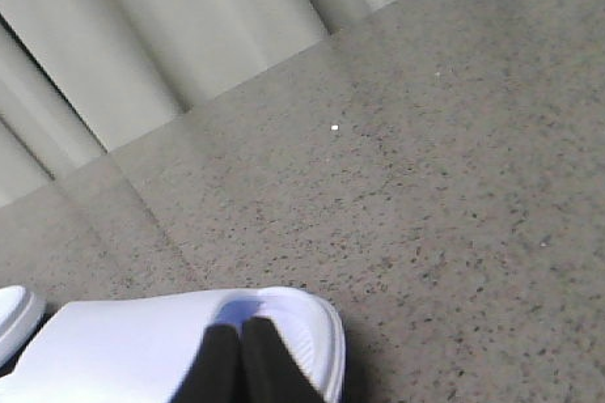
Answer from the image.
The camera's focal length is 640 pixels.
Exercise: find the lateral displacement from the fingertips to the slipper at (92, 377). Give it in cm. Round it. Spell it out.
left by five centimetres
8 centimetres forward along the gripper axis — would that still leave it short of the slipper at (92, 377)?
yes
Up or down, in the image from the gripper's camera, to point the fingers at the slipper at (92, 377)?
down
